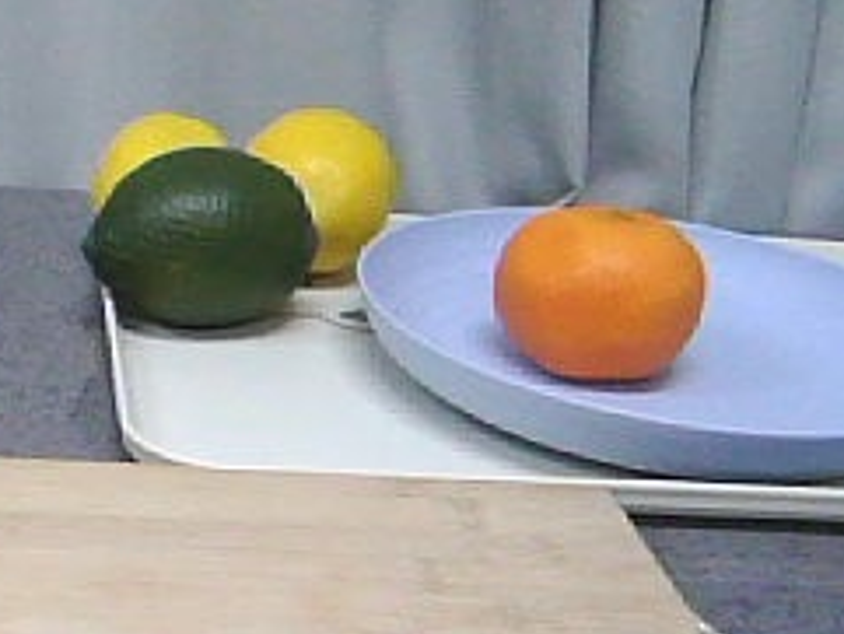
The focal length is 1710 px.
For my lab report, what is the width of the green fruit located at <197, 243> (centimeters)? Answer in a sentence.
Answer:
The green fruit located at <197, 243> is approximately 9 cm in width.
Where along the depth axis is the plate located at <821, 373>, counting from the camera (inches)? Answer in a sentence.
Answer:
Measured from the camera, the plate located at <821, 373> is 27 in away.
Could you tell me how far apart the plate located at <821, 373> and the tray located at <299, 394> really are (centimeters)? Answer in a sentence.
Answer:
The tray located at <299, 394> lies at a distance from the plate located at <821, 373> of about 22 cm.
